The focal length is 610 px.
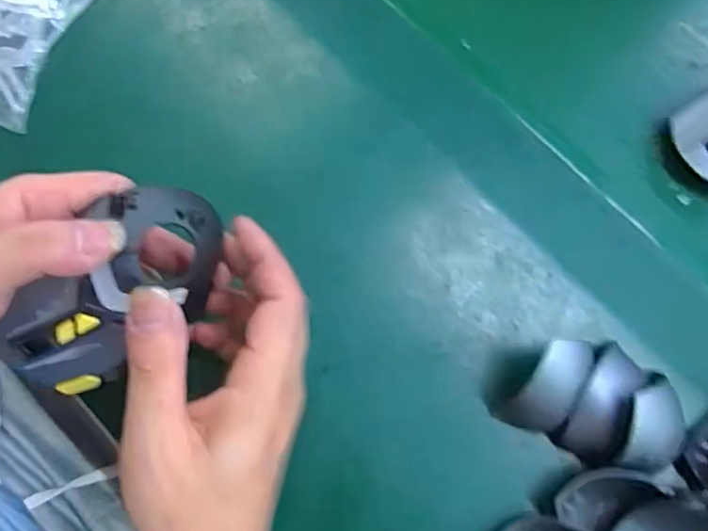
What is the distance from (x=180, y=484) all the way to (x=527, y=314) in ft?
0.722

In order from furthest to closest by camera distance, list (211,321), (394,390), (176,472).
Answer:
1. (394,390)
2. (211,321)
3. (176,472)

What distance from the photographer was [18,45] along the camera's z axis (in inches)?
13.66

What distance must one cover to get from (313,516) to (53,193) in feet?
0.700

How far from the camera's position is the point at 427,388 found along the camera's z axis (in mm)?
347

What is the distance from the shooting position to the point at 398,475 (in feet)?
1.105

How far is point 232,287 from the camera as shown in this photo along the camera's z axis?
0.308 meters

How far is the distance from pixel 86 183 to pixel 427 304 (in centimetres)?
20.1

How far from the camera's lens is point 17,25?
1.125 feet

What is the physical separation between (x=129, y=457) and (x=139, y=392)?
26 millimetres

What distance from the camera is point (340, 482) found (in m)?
0.332

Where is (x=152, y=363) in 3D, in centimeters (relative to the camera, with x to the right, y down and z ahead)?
(-7.8, 3.8, 22.7)

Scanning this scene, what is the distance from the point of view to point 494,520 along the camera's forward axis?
13.28 inches

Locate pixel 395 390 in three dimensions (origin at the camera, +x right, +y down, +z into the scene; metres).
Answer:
(0.022, 0.070, 0.345)

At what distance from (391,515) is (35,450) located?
0.260m

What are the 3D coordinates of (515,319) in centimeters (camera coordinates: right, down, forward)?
(9.1, 3.1, 36.3)

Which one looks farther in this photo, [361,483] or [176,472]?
[361,483]

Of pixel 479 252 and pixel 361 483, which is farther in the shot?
pixel 479 252

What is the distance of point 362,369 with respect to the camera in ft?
1.132

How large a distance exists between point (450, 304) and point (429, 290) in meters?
0.014

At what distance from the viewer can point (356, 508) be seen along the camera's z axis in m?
0.333

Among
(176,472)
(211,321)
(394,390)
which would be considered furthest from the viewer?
(394,390)
